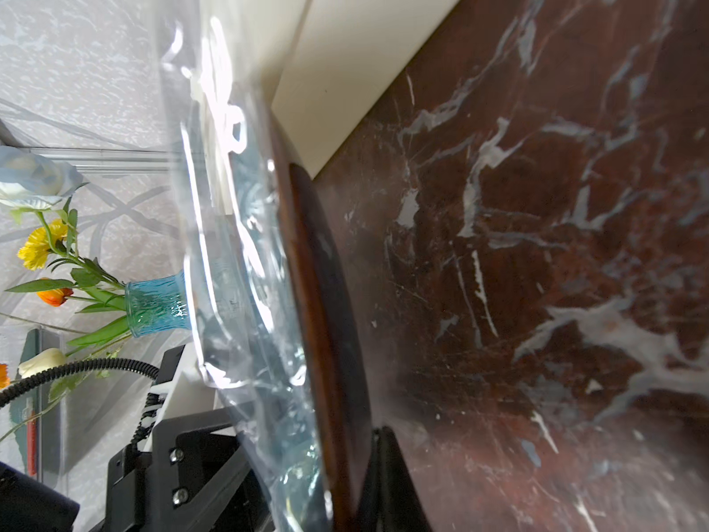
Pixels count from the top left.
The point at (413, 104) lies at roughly 5.5 in from the camera.
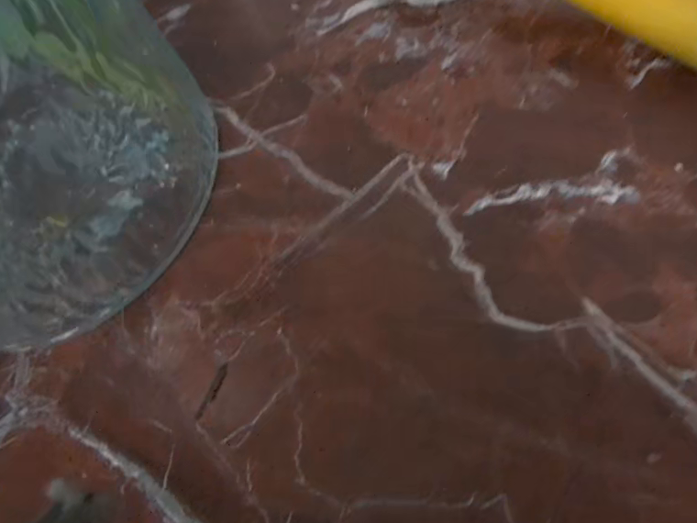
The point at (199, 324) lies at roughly 8.5 in from the camera.
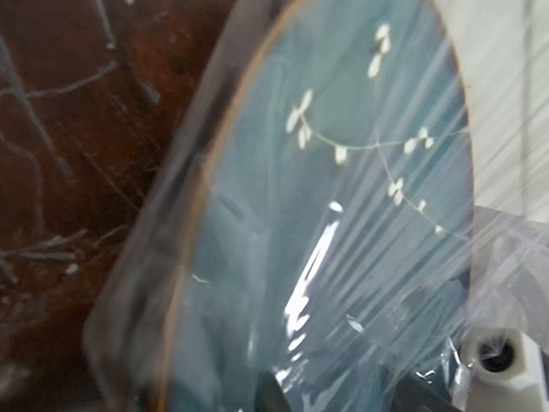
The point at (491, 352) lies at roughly 10.4 in from the camera.
